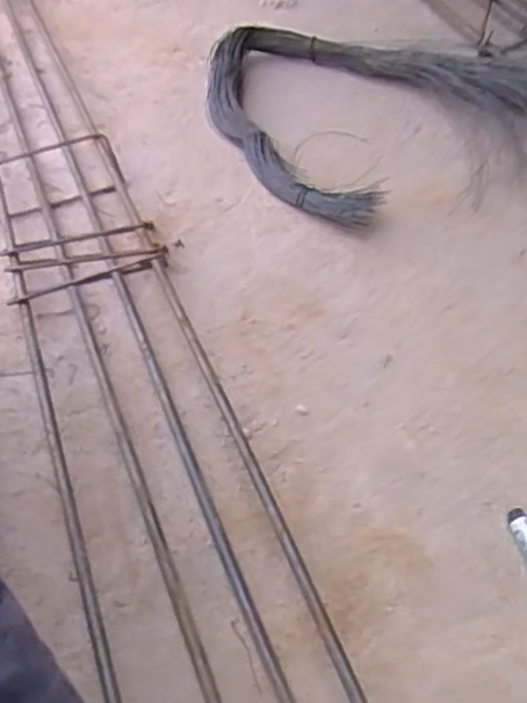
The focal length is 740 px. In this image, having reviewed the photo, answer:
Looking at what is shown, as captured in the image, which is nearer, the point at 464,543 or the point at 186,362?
the point at 464,543

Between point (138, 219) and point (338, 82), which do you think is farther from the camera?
point (338, 82)

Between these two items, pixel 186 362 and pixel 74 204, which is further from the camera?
pixel 74 204

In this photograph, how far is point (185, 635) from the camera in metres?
0.490

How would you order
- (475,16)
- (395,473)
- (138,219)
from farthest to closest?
(475,16) → (138,219) → (395,473)

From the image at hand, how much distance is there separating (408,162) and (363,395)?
0.327m

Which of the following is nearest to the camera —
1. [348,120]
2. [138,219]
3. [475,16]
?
[138,219]

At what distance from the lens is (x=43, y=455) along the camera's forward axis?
0.602 meters

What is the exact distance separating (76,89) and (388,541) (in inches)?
28.09

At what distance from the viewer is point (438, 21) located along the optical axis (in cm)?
99.5

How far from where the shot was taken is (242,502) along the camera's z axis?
56.0cm

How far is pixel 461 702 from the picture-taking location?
1.492 ft

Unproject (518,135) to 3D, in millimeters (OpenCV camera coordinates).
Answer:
(280, -238, 808)

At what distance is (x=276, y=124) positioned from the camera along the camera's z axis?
0.941 meters

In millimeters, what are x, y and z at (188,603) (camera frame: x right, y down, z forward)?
(-51, 172, 506)

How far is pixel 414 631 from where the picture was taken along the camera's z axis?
48.5 cm

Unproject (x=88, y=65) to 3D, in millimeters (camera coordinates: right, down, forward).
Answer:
(-237, -389, 1026)

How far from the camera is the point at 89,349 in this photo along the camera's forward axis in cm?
67.6

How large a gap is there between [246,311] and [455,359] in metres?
0.195

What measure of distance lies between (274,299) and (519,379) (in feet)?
0.764

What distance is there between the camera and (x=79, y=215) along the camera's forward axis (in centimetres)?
81.2

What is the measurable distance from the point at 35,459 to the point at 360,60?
25.05 inches

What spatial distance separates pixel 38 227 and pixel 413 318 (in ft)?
1.328
